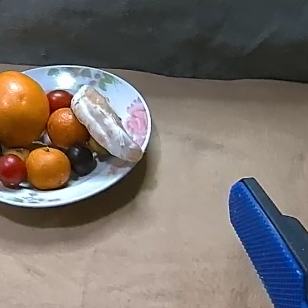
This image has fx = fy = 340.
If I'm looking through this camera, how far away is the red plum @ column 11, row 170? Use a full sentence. Relative to the camera, the red plum @ column 11, row 170 sits at a depth of 244 mm.
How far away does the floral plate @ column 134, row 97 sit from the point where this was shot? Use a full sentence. The estimated depth of the floral plate @ column 134, row 97 from the camera is 318 mm.
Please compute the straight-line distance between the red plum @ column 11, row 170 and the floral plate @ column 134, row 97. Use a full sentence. Measured point to point, the red plum @ column 11, row 170 and the floral plate @ column 134, row 97 are 135 mm apart.
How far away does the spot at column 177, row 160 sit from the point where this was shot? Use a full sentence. The image puts the spot at column 177, row 160 at a depth of 306 mm.
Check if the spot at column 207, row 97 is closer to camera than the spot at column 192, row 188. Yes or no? No.
